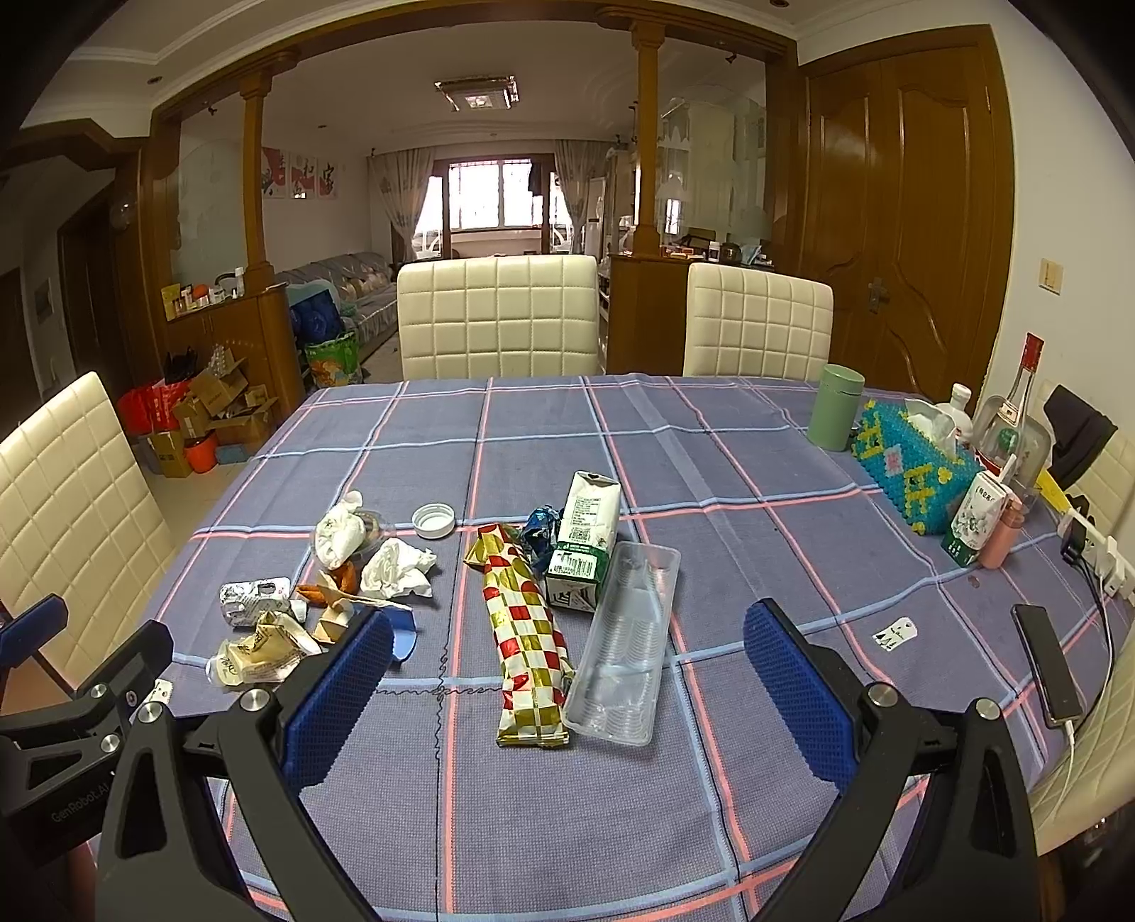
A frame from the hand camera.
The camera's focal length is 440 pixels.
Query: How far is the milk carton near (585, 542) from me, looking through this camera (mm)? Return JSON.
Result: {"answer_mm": 306}
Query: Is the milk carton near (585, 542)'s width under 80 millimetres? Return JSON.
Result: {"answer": true}
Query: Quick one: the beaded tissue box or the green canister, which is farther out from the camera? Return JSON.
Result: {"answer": "green canister"}
